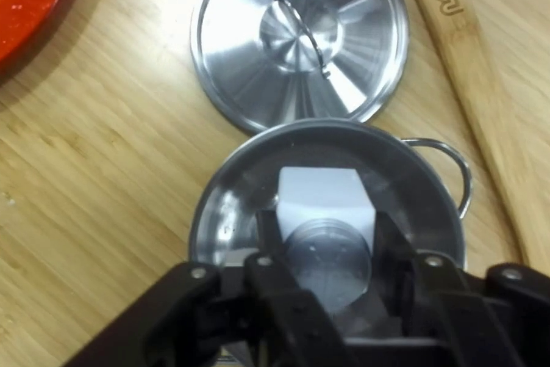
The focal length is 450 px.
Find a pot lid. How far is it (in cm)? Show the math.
Position in the image: (298, 47)
Opposite edges: (189, 50), (408, 50)
Apparent size = 408 - 189 = 219 px
Physical size ≈ 12.2 cm
Distance from the camera = focal length × physical size / apparent size = 450 × 12.2 / 219 = 25.1 cm
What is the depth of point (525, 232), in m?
0.23
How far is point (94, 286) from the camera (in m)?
0.26
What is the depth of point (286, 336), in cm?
8.8
